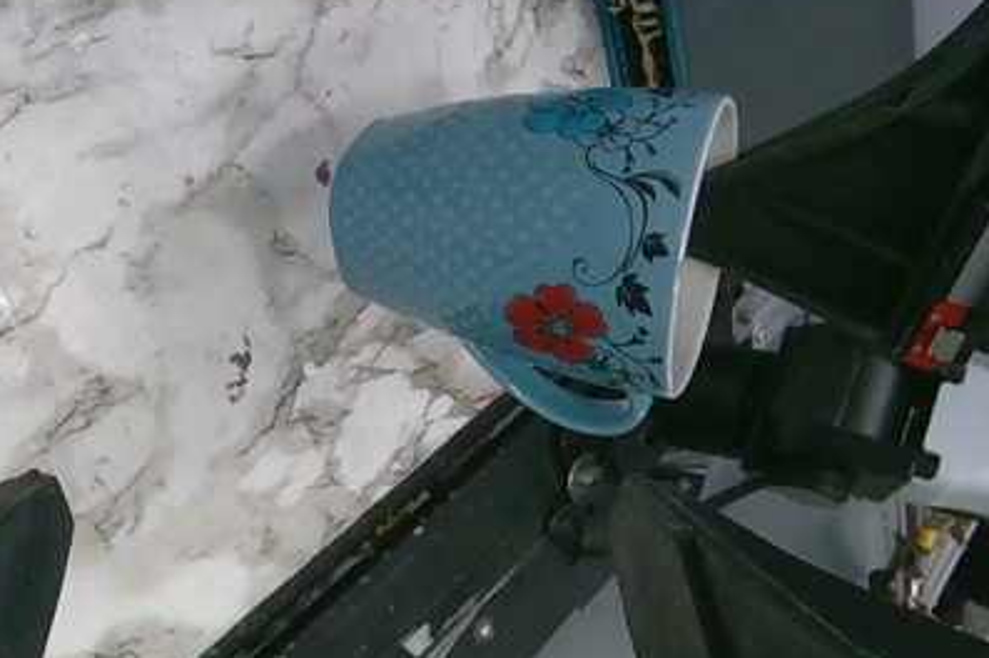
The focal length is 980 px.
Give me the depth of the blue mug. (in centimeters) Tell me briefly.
Close to 25.0 cm.

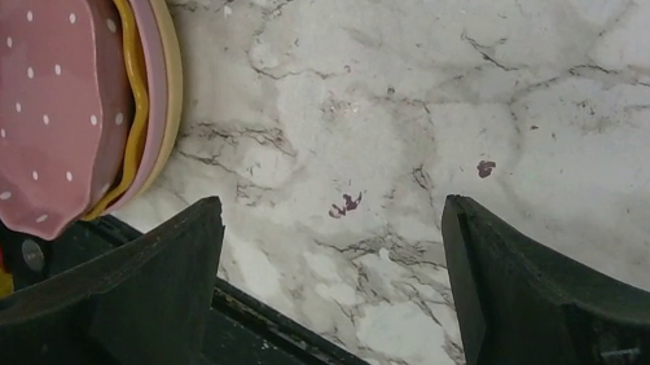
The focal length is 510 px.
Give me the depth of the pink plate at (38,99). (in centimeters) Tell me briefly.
Close to 31.6 cm.

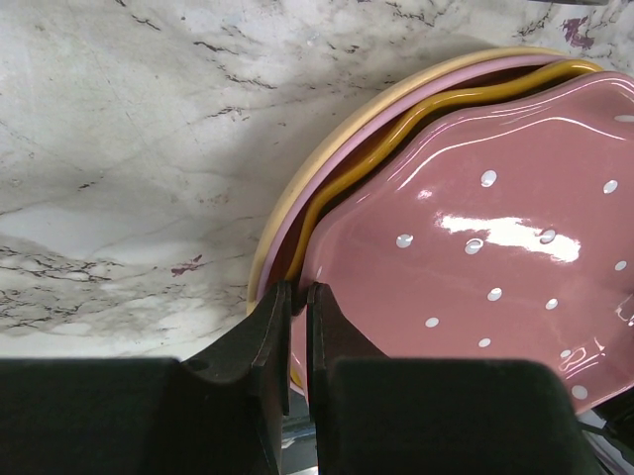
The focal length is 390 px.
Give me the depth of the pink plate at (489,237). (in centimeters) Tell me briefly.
Close to 16.7 cm.

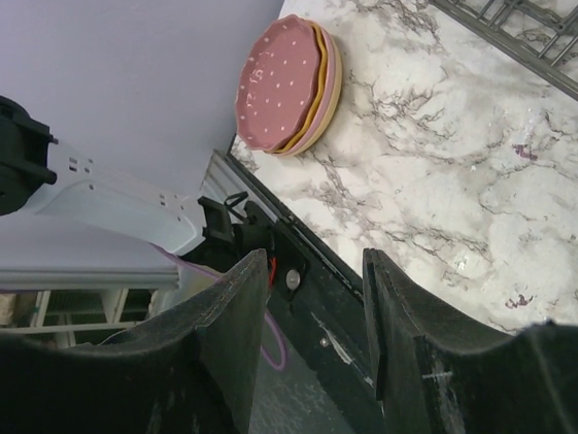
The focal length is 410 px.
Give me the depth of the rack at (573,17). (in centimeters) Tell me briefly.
Close to 34.1 cm.

